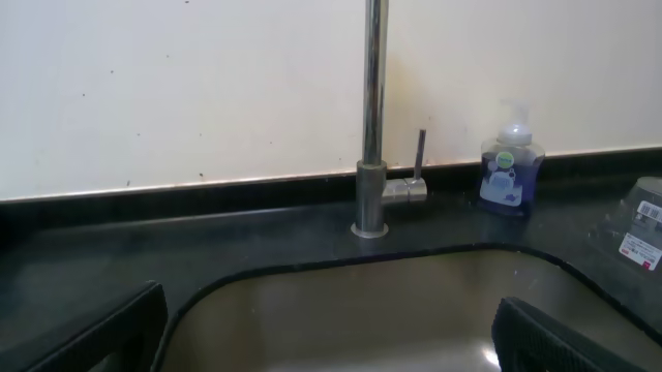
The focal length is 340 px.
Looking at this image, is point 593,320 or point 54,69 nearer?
point 593,320

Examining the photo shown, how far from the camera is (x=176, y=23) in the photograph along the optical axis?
401mm

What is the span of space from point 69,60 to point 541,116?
0.661 meters

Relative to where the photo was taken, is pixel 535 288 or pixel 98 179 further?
pixel 98 179

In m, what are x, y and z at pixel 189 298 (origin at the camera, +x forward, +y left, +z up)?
(0.332, 0.137, -0.107)

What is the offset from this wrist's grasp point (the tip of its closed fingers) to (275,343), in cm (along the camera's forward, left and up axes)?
(25.5, 5.6, -12.7)

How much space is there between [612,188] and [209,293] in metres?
0.600

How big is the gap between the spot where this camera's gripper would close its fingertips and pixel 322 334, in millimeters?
291

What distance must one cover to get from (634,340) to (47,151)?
677 millimetres

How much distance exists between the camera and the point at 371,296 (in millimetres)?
370

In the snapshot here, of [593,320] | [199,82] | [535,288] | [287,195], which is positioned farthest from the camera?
[287,195]

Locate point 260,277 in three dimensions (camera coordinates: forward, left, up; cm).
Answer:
(36.0, 7.4, -9.4)

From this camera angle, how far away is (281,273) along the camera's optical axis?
1.187 ft

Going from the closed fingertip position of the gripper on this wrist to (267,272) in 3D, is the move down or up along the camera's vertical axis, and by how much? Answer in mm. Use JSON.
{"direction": "down", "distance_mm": 54}

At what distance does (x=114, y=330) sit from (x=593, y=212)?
0.564 metres

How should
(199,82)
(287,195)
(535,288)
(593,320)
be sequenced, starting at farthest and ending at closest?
(287,195), (199,82), (535,288), (593,320)

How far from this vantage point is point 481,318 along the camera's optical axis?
0.385 metres

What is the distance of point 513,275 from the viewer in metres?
0.388

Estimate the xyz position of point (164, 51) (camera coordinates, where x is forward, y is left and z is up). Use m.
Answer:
(0.413, 0.201, 0.170)

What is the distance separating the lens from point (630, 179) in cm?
54.5

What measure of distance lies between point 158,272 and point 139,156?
0.575 feet

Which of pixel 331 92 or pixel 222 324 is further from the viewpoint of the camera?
pixel 331 92

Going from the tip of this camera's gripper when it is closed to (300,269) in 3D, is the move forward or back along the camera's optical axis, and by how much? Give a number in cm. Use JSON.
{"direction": "forward", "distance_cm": 26.7}

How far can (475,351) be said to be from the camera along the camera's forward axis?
368 mm

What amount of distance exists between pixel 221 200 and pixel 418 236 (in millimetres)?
279

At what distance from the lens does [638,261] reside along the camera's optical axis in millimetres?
351

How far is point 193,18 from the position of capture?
1.317 feet
